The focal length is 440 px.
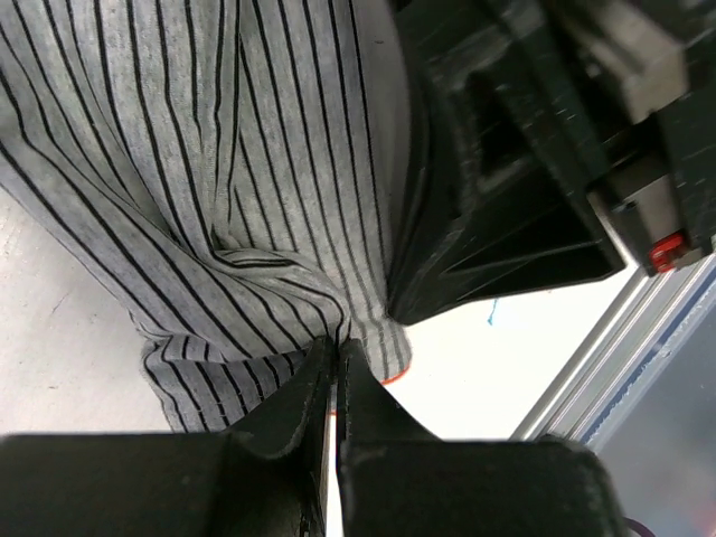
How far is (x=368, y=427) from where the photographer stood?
7.6 centimetres

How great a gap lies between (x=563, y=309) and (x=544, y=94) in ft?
0.608

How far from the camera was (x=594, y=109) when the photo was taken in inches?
3.01

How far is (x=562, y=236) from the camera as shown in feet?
0.403

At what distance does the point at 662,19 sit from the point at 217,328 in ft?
0.403

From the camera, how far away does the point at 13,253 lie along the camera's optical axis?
0.115m

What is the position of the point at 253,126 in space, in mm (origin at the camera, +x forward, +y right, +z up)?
(126, -32, 42)

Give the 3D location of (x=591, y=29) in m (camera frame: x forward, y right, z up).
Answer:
(0.060, 0.032, 0.034)

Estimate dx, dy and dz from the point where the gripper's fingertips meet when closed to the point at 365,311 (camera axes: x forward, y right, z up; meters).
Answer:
(0.015, 0.008, 0.010)

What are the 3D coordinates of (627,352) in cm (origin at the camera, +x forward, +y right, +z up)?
(27.6, 16.7, -5.2)

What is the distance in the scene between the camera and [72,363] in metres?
0.133

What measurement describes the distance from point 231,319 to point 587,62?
11.0 cm

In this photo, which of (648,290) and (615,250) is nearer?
(615,250)

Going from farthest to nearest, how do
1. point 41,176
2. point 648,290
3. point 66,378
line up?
1. point 648,290
2. point 66,378
3. point 41,176

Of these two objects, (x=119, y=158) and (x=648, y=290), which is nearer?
(x=119, y=158)

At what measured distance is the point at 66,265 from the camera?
0.122 metres

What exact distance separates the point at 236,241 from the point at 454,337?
0.114m

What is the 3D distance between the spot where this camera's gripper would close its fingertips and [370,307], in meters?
0.022

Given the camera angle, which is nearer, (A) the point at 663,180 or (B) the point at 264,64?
(A) the point at 663,180

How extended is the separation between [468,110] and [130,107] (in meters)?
0.082

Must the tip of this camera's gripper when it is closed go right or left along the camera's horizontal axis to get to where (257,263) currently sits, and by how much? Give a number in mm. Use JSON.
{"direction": "left", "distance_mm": 25}

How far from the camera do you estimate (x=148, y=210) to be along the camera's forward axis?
119 millimetres

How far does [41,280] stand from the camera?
12.0 centimetres

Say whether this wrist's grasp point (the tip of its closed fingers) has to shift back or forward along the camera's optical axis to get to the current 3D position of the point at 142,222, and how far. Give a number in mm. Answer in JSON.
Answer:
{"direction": "back", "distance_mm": 33}

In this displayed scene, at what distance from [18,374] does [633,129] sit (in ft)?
0.562

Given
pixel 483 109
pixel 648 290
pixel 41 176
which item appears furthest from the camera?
pixel 648 290

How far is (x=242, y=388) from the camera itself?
14.6 cm
